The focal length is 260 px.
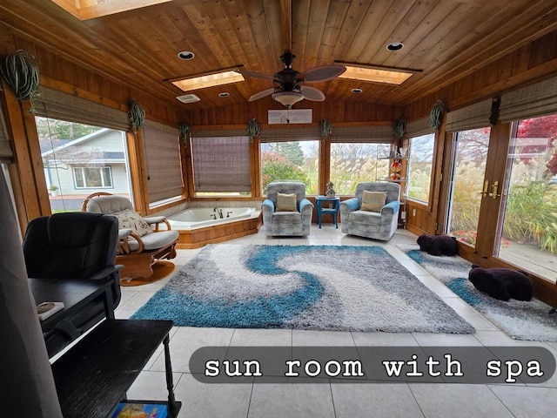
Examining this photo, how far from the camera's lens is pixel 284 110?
209 inches

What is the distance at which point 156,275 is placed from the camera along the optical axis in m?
3.15

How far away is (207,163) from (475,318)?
510 centimetres

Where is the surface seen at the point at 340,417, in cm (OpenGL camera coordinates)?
(34, -113, -142)

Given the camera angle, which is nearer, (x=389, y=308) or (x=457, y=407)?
(x=457, y=407)

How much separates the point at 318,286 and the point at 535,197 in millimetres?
2335

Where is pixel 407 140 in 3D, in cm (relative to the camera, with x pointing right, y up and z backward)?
(254, 134, -514)

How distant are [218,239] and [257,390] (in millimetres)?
3028

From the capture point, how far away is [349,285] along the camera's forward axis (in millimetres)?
2801

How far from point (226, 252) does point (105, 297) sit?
2.39 m

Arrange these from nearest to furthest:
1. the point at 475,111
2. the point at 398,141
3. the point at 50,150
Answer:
the point at 50,150
the point at 475,111
the point at 398,141

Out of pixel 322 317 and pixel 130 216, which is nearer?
pixel 322 317

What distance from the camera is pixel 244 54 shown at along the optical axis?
3.14 m

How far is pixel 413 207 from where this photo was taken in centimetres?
490

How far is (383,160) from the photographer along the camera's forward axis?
5.52 meters

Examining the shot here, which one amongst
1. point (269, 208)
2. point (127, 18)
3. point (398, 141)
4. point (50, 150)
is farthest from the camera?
point (398, 141)

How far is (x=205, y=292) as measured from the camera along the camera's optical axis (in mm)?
2699

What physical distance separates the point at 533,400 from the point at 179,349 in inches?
88.2

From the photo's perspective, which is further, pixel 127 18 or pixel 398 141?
pixel 398 141

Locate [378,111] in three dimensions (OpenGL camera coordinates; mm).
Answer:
(2010, 1957, -5289)

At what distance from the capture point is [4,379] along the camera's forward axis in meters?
0.46

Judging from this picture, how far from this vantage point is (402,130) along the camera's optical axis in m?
5.14

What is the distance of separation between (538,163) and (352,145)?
3233mm
